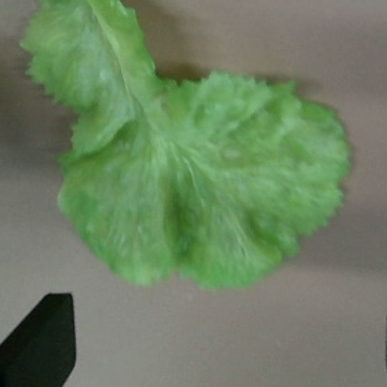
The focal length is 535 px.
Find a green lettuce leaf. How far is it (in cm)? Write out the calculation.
Location: (191, 177)
Opposite edges: (24, 37), (297, 249)
Span in pixels = √((297 − 24)² + (249 − 37)²) = 346 px
True span ≈ 14.9 cm
Distance from the camera = focal length × true span ÷ span in pixels = 535 × 14.9 ÷ 346 = 23.0 cm
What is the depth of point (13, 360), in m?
0.115
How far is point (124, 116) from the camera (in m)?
0.217
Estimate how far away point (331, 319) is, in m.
0.266
